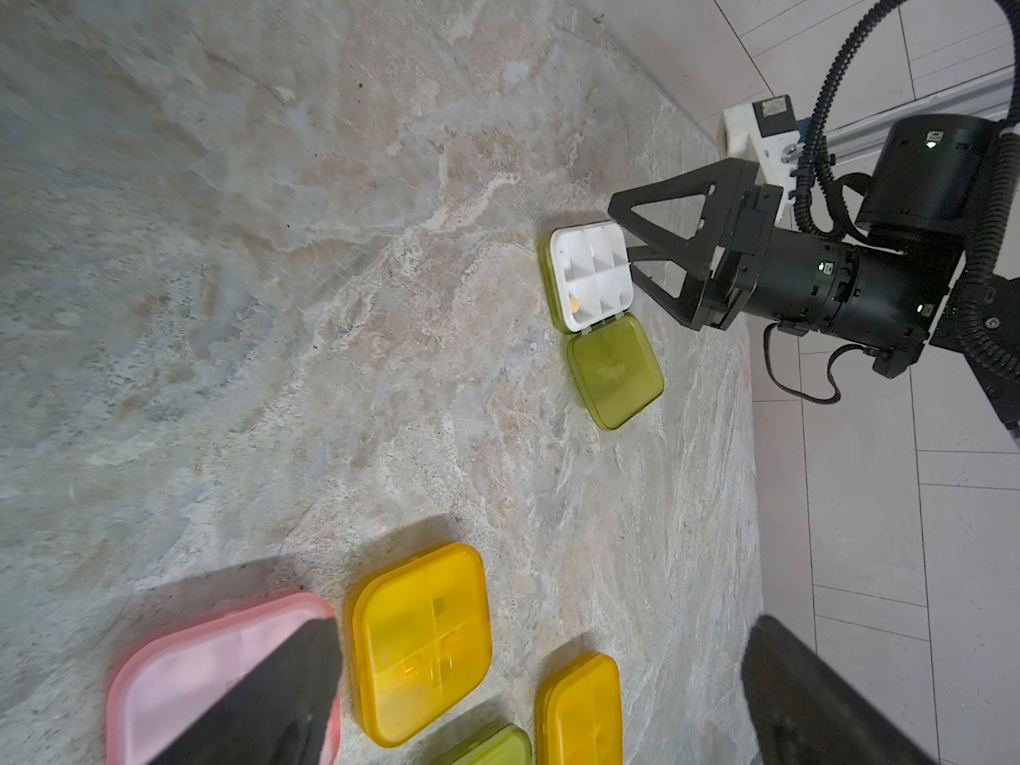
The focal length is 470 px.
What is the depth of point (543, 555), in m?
0.307
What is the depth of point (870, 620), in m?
0.594
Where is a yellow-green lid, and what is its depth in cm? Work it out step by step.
Pixel: (613, 365)
Edge pixels: (596, 327), (635, 413)
Apparent size = √((635 - 596)² + (413 - 327)²) = 94 px
Real size ≈ 7.4 cm
Distance from the camera = focal length · real size / apparent size = 470 · 7.4 / 94 = 37.0 cm
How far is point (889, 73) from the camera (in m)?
0.496
